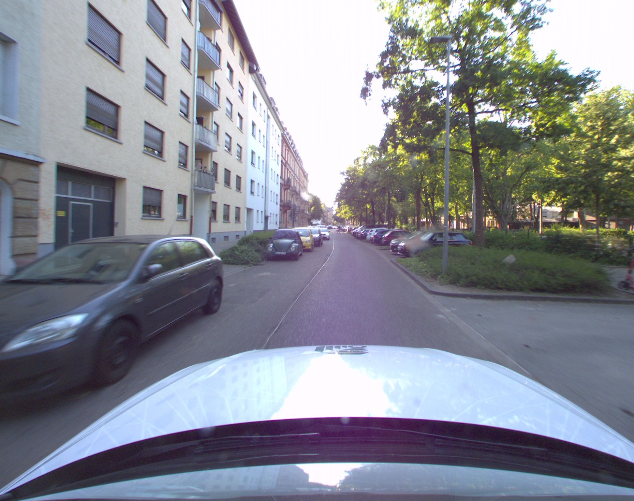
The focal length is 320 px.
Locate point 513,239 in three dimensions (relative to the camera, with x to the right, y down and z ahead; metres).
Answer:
(13.26, -0.75, 20.35)

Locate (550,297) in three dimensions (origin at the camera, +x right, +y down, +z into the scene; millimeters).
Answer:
(5126, 1000, 6676)

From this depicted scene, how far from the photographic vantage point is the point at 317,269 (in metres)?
11.8

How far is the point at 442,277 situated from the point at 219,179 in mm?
18710

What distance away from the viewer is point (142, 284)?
3.99 meters

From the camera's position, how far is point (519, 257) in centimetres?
925

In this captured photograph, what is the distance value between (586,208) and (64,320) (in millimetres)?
20768

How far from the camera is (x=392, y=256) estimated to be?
17058 millimetres

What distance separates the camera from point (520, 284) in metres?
7.38

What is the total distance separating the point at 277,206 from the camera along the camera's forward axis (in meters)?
47.4

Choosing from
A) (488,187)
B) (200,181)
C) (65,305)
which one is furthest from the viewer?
(488,187)

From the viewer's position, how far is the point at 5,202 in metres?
8.23

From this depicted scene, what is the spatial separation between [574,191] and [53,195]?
68.1 ft

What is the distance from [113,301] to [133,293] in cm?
26

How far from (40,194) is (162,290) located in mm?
7391

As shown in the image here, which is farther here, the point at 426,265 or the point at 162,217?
the point at 162,217

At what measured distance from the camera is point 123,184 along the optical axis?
1253 cm

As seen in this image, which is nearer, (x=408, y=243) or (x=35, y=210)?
(x=35, y=210)

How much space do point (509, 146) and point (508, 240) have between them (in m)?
11.6

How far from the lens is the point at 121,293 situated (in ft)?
11.5

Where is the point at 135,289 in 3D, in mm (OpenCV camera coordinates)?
(-2046, 421, 3798)

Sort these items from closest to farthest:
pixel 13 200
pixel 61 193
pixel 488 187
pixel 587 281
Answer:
pixel 587 281
pixel 13 200
pixel 61 193
pixel 488 187

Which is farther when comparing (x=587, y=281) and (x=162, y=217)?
(x=162, y=217)
